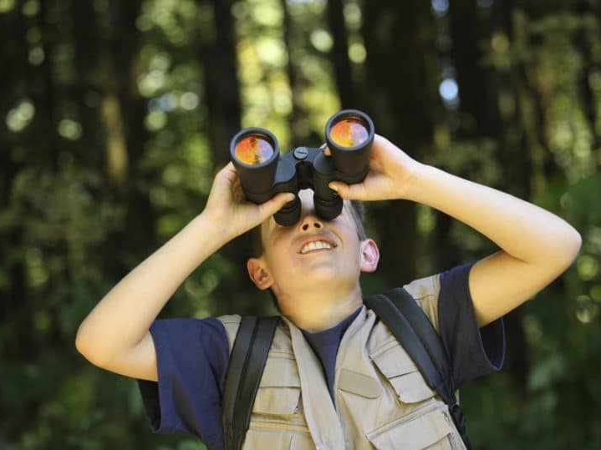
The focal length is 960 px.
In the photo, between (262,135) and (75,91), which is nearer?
(262,135)

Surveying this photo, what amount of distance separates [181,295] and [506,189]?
2.40 metres

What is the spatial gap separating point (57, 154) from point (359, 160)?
594cm

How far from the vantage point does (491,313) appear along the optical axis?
256 centimetres

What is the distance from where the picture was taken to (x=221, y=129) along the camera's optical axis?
23.2 ft

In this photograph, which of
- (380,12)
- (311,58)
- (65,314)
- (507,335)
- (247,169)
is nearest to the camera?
(247,169)

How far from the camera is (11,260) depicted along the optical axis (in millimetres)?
7292

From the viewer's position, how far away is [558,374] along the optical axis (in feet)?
18.5

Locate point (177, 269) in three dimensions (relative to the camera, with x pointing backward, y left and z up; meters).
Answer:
(-2.53, 0.32, -0.12)

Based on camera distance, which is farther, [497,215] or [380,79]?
[380,79]

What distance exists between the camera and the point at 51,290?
821cm

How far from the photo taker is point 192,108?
13.1 m

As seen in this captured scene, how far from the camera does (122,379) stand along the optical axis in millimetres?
5867

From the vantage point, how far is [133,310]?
2.47 metres

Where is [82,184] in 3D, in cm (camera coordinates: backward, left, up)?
(-761, 172, 32)

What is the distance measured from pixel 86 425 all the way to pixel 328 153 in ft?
12.2

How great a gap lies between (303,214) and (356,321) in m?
0.33

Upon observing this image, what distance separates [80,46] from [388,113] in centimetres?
287

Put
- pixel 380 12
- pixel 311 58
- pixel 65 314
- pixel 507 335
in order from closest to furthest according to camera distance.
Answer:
pixel 65 314
pixel 507 335
pixel 380 12
pixel 311 58

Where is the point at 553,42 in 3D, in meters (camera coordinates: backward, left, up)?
(-6.84, -1.80, 1.30)

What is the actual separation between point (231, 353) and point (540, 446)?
3.30 meters

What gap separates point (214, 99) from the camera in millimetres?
7293
